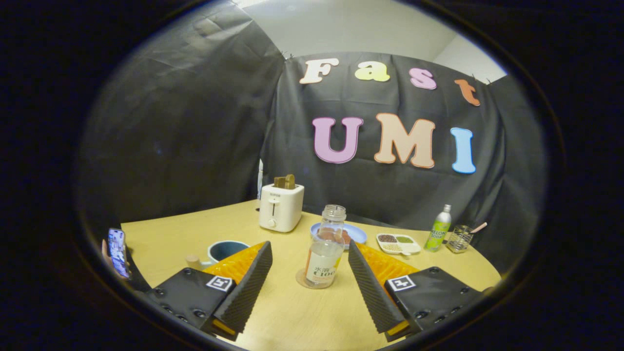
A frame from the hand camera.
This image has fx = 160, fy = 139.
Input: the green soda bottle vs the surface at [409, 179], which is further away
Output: surface at [409, 179]
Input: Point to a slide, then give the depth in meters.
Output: not in the image
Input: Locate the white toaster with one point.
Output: [280, 207]
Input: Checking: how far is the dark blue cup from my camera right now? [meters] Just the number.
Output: 0.242
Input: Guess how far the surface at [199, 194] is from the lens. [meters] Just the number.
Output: 0.642
